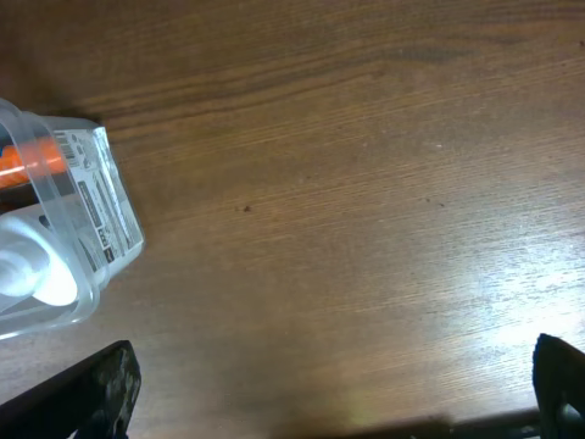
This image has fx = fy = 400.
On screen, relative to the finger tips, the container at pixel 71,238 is higher.
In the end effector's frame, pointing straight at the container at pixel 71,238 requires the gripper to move down.
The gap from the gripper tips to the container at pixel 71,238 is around 7.5 inches.
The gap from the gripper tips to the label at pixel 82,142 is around 9.7 inches.
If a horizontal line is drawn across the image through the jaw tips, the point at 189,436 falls below it.
